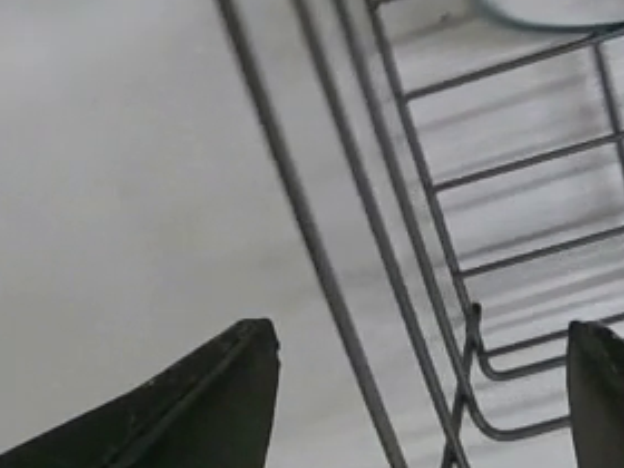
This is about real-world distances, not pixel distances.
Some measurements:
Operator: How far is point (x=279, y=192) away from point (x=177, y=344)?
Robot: 6.8 cm
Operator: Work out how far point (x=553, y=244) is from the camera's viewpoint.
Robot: 28.7 cm
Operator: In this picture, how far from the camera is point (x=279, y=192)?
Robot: 29.3 cm
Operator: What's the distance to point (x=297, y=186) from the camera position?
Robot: 29.1 cm
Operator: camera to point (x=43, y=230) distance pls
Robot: 30.8 cm
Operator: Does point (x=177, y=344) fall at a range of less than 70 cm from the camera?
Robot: Yes
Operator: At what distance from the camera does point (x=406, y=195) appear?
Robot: 28.6 cm
